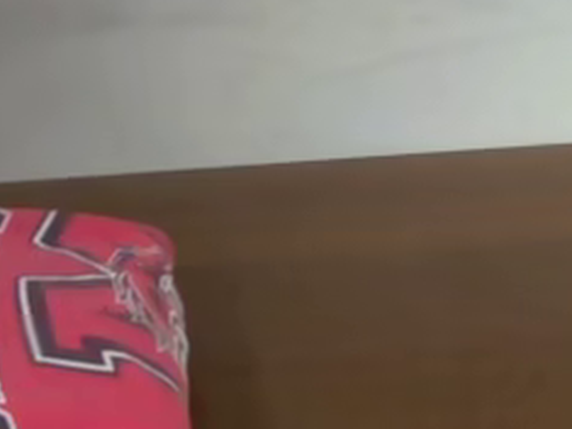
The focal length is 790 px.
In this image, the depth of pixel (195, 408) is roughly 38.5 cm.
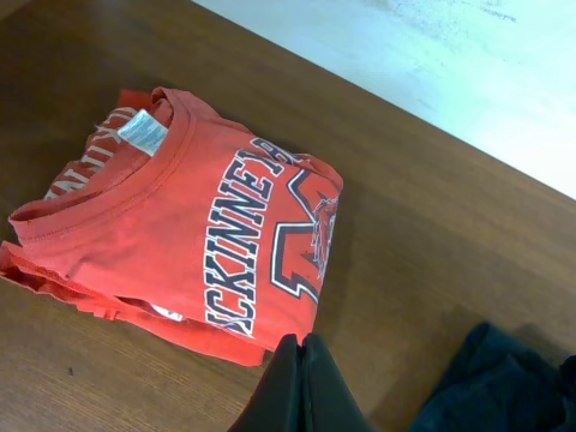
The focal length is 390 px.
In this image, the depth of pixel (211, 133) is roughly 35.6 cm.
